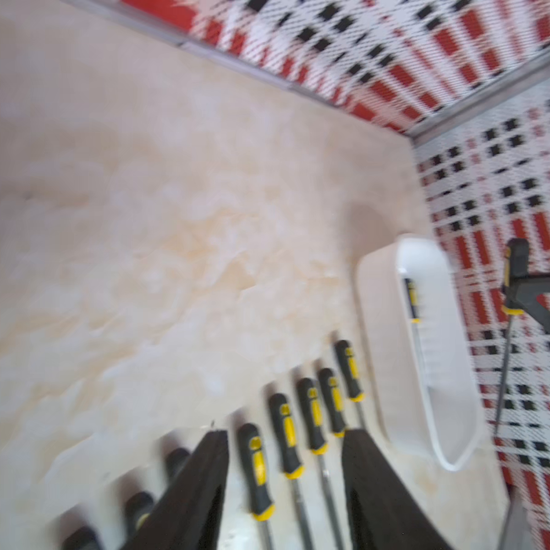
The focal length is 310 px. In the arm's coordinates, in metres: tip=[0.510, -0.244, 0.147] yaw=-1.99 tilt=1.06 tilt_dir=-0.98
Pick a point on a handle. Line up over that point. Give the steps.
Handle: pixel (277, 404)
Where the gripper would land: (132, 422)
Error right in the image ~ 0.107 m
Error up in the image ~ 0.008 m
Image right, in the arm's axes = (cos(yaw), sin(yaw)) = (cos(-1.99), sin(-1.99)) = (-0.407, -0.913)
Image up, in the arm's axes = (-sin(yaw), cos(yaw)) = (0.913, -0.407)
Move = error right * image right + error up * image up = 0.107 * (-0.407, -0.913) + 0.008 * (0.913, -0.407) = (-0.036, -0.101) m
New position = tip + move = (0.510, -0.244) + (-0.036, -0.101) = (0.474, -0.345) m
Length of the move = sqrt((-0.036)**2 + (-0.101)**2) = 0.107 m
Lined up already (within 0.02 m)? 0.107 >= 0.02, so no
